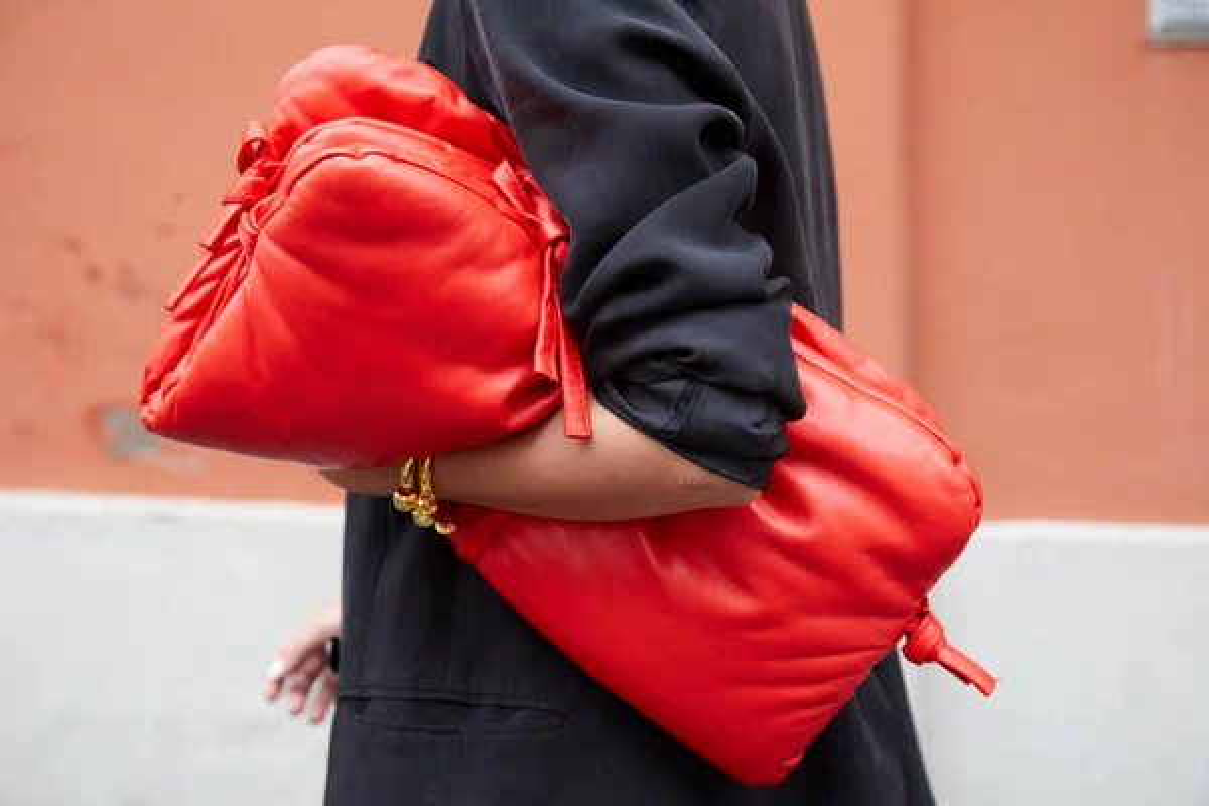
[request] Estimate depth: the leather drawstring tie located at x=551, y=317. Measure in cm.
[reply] 89.6 cm.
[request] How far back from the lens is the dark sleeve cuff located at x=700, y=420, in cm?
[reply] 86.4 cm.
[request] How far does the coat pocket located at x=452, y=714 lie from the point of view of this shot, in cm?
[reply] 101.1 cm.
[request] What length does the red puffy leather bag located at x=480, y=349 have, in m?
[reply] 0.494 m.
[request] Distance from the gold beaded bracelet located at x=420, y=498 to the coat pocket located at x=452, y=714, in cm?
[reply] 14.3 cm.
